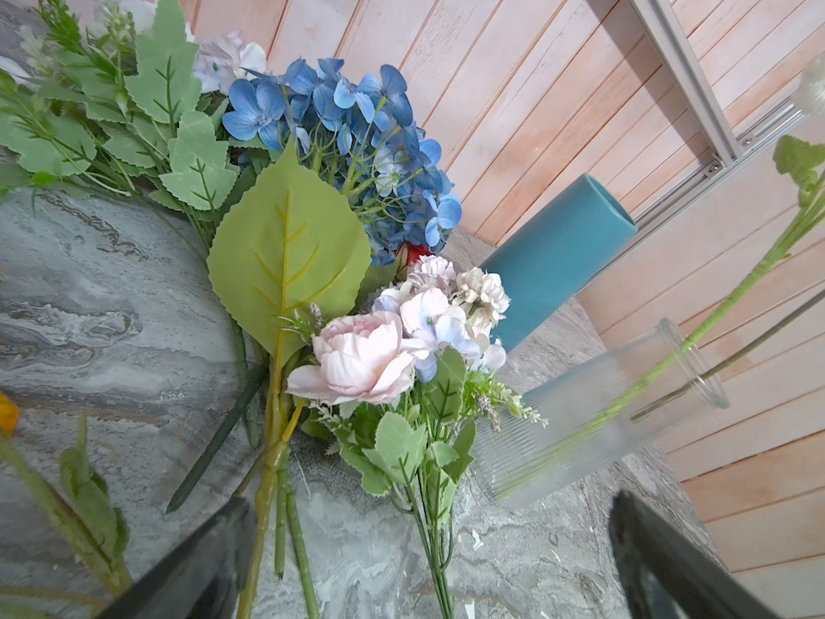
Query: Starting at the blue vase located at <570, 239> and applying the offset to the bright blue hydrangea located at <366, 147> twice, on which side of the bright blue hydrangea located at <366, 147> do you land, left or right?
Result: Left.
Query: From the wrist camera's view, which side of the bright blue hydrangea located at <366, 147> faces away from the gripper: left or right?
Result: Left.
Query: Which side should I shove the blue vase located at <570, 239> from, left or right, so it slides out of the frame across the closer side edge?
Result: Left.
